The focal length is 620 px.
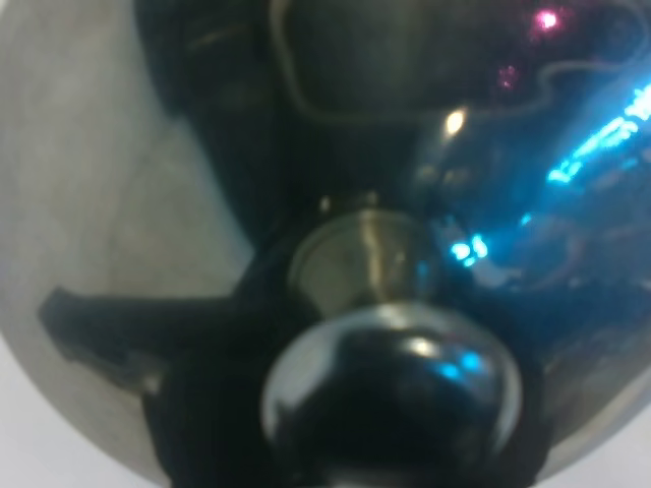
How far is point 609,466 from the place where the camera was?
227mm
